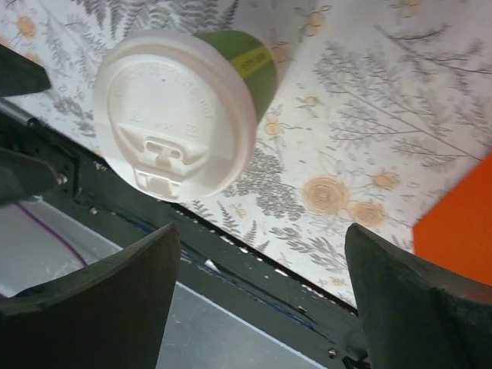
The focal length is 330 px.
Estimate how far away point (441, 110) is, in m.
0.235
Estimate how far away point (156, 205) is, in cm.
38.3
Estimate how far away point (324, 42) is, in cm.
23.6
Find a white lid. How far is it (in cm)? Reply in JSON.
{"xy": [175, 114], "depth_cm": 16.1}
